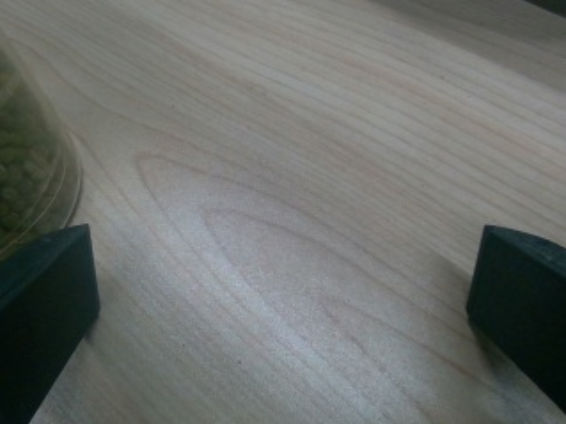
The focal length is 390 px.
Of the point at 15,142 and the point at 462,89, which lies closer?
the point at 15,142

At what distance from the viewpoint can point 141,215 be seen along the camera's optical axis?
11.3cm

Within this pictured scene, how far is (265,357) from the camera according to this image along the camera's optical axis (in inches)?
3.80

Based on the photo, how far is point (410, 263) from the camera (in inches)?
4.38

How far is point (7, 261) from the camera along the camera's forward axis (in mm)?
64

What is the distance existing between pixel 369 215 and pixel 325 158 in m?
0.024

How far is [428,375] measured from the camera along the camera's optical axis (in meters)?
0.098

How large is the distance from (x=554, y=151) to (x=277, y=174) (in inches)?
3.57

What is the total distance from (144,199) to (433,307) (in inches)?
3.45

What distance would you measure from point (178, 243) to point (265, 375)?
4.3cm

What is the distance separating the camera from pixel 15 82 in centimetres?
8.4

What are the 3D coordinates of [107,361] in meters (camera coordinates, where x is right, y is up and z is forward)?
(-0.044, -0.038, 0.093)

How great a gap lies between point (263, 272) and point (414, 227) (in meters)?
0.046

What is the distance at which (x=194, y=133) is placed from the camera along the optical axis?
128 millimetres

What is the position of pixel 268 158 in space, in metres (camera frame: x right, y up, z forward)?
(-0.005, 0.017, 0.125)

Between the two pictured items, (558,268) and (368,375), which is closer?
(558,268)

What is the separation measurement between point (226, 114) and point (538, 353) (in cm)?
10.7

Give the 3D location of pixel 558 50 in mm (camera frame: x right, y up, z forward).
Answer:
(104, 62, 157)

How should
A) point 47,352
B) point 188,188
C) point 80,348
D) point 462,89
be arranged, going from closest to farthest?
1. point 47,352
2. point 80,348
3. point 188,188
4. point 462,89

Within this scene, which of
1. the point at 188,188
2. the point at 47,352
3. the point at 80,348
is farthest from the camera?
the point at 188,188

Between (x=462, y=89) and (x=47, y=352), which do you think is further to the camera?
(x=462, y=89)

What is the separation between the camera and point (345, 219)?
11.6cm

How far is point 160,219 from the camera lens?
112mm
